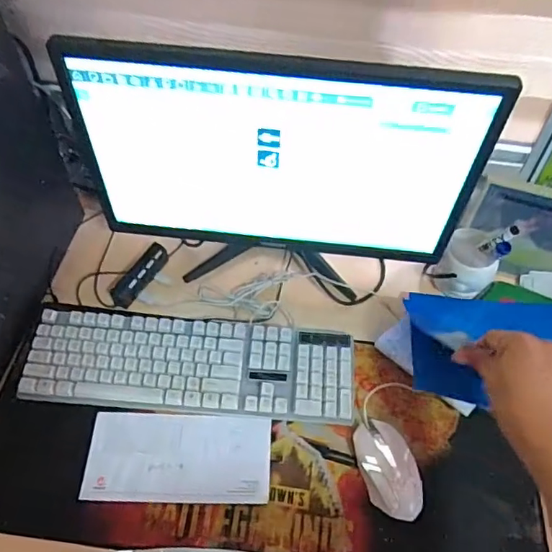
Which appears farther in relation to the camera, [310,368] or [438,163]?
[310,368]

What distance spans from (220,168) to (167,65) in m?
0.14

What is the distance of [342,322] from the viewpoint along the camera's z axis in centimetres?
74.4

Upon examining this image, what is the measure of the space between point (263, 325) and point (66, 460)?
296mm

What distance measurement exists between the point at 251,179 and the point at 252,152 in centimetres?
3.9

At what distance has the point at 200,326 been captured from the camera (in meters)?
0.71

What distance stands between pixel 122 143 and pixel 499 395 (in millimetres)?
493

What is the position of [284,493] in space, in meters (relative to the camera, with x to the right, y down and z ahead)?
(0.010, 0.259, 0.614)

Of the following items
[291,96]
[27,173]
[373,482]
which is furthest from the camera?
[27,173]

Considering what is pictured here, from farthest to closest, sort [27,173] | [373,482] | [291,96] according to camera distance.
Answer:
[27,173], [373,482], [291,96]

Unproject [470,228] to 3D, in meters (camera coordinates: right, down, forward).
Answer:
(0.282, -0.069, 0.746)

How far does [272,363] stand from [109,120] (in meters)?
0.36

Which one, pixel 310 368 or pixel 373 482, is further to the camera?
pixel 310 368

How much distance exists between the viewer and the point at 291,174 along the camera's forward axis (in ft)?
2.03

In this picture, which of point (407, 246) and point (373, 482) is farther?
point (407, 246)

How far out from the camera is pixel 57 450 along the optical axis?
2.084 ft

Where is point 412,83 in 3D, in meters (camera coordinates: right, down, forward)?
(0.138, -0.194, 0.521)

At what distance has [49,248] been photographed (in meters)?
0.76

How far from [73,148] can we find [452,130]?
0.59m

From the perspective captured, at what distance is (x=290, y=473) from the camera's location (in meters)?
0.63

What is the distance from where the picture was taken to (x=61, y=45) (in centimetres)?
51.5

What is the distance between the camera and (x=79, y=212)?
82.6cm

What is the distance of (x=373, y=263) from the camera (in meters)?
0.80
